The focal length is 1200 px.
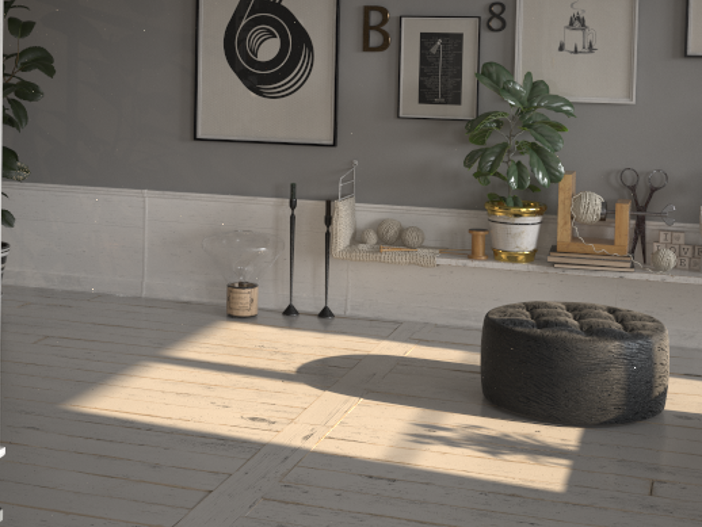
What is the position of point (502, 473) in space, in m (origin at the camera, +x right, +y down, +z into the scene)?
(0.50, 0.69, 4.12)

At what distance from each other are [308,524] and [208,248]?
2684 mm

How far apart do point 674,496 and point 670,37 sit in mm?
2586

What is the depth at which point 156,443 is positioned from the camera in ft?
14.1

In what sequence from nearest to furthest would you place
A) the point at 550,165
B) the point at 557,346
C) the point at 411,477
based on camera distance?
the point at 411,477 < the point at 557,346 < the point at 550,165

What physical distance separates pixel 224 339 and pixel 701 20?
2.73 meters

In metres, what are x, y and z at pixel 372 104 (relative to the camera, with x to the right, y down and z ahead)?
(0.11, -0.82, 6.20)

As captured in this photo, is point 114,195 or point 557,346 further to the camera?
point 114,195

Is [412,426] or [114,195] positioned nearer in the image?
[412,426]

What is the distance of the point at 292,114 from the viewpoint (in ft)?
20.7

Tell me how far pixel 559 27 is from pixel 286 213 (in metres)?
1.73

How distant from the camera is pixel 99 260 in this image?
6783 millimetres

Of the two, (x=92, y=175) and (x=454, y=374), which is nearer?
(x=454, y=374)

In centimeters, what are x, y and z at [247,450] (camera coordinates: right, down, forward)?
(-36, 64, 425)

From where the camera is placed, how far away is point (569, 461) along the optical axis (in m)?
4.27

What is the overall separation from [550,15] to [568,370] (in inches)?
81.2

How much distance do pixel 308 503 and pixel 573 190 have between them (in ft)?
8.60

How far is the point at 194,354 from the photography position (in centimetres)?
551

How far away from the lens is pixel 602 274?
18.8ft

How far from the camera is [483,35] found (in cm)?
598

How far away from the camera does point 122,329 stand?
5933 mm

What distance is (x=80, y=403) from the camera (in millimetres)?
4726

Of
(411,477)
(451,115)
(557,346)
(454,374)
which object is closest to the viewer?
(411,477)
